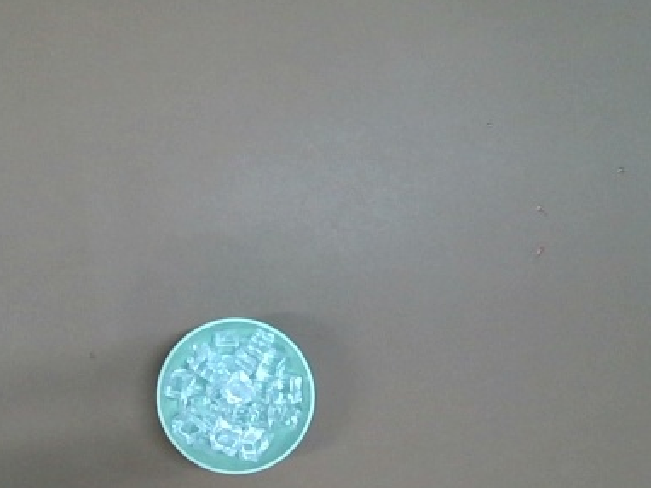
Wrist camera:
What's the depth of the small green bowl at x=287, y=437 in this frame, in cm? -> ~57.0 cm
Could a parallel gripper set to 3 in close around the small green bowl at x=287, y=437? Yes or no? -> no
